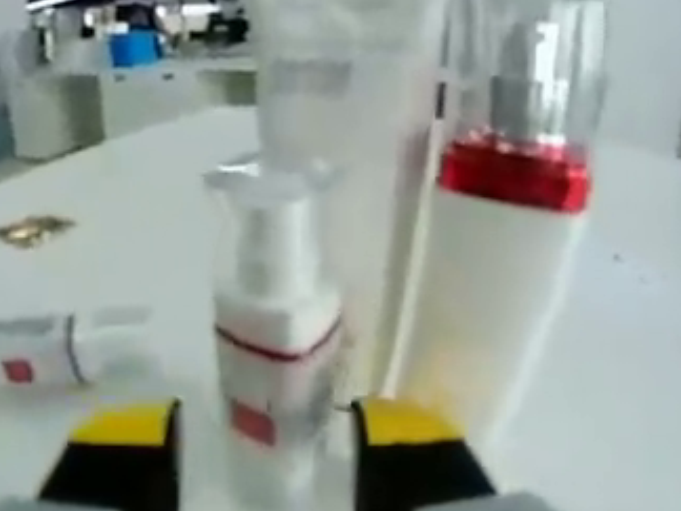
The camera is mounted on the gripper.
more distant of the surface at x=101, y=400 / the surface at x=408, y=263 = the surface at x=101, y=400
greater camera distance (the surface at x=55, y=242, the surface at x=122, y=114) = the surface at x=122, y=114
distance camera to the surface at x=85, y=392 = 0.176m
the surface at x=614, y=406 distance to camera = 0.182m
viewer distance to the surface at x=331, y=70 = 0.100m
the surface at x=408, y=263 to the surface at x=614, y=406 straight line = 0.159m
